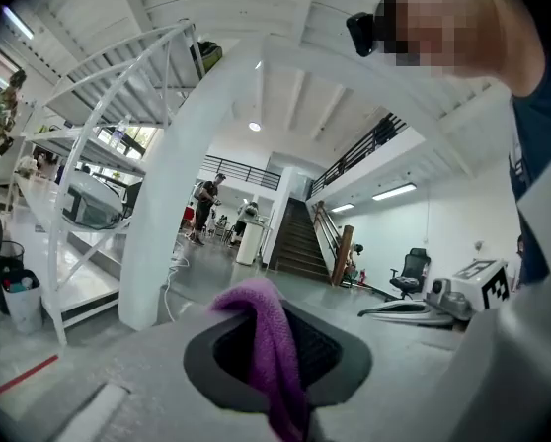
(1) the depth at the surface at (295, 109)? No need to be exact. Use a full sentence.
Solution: In this image, the depth of the surface at (295, 109) is roughly 5.3 meters.
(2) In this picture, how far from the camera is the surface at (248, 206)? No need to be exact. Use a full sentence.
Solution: The range from the camera to the surface at (248, 206) is 3.8 meters.
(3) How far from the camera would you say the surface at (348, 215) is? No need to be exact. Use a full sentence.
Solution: The estimated depth of the surface at (348, 215) from the camera is 5.2 meters.
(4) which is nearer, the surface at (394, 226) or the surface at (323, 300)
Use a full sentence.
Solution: From the camera's viewpoint, the closer of the surface at (394, 226) and the surface at (323, 300) is the surface at (323, 300).
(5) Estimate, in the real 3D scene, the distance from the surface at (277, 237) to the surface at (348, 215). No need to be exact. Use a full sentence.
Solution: A straight line from the surface at (277, 237) to the surface at (348, 215) would be 3.6 meters long.
